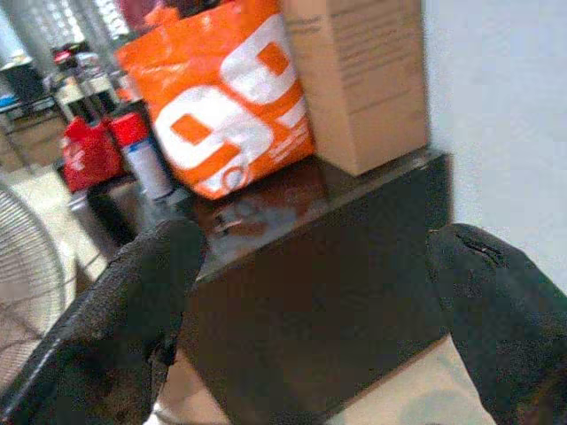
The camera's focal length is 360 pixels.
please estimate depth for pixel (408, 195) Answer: 64.4cm
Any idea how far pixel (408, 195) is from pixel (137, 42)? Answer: 53.7cm
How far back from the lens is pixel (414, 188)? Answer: 64.2cm
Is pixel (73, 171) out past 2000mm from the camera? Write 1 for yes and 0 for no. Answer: 0
